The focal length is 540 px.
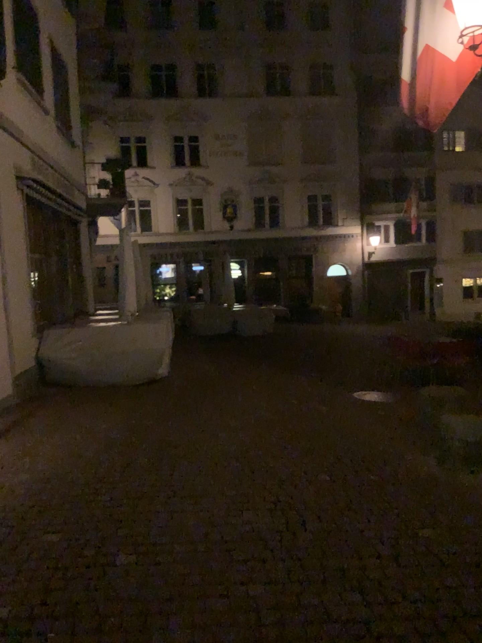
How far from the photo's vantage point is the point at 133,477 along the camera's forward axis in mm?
4141

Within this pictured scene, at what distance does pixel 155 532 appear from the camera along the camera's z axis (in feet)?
10.6

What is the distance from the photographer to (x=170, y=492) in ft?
12.6

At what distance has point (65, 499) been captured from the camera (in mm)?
3730

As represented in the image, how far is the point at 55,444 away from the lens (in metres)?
4.97

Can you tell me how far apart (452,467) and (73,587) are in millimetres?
2955

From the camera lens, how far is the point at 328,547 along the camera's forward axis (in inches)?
120

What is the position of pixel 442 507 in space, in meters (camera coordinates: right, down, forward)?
(1.34, 1.28, 3.56)

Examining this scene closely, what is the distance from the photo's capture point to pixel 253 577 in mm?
2723

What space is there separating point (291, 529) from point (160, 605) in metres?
1.02

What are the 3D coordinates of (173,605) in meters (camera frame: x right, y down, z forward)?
(-0.31, 1.35, 2.50)

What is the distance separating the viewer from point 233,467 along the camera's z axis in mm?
4383

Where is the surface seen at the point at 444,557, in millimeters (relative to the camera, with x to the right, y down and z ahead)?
(1100, 1308, 2893)

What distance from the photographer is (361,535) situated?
3189mm
